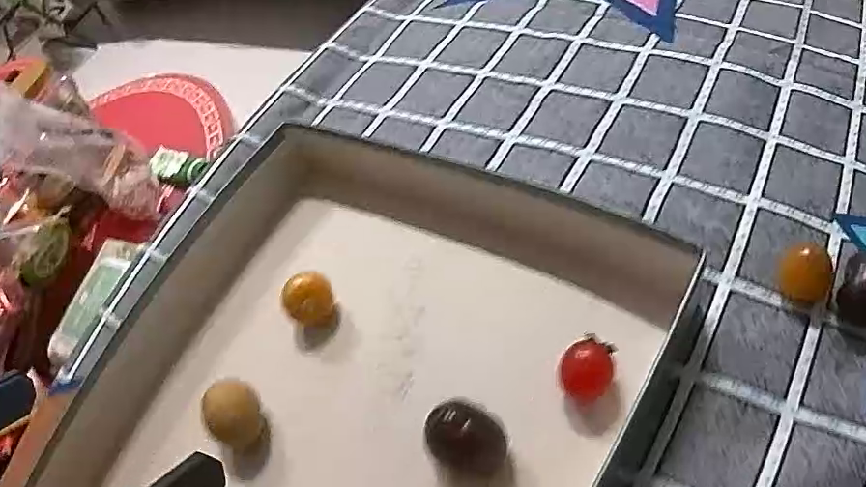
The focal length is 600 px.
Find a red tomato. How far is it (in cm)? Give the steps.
Pixel: (586, 369)
Edges: (571, 398), (601, 342)
Apparent size = √((601 − 571)² + (398 − 342)²) = 64 px
Real size ≈ 2.2 cm
Distance = focal length × real size / apparent size = 600 × 2.2 / 64 = 20.6 cm
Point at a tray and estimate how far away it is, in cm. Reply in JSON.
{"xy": [467, 277], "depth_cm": 24.0}
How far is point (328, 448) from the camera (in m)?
0.218
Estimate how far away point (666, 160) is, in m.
0.252
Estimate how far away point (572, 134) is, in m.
0.270
